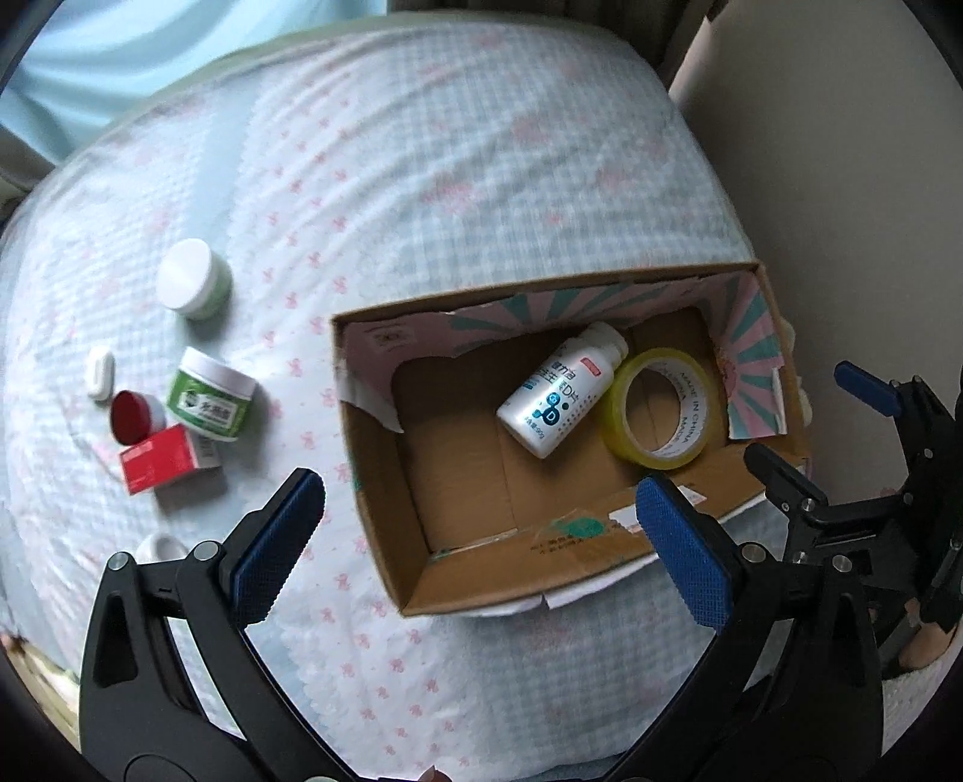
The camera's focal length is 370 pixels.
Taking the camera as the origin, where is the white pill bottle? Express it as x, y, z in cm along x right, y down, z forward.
(6.2, 0.7, 24.9)
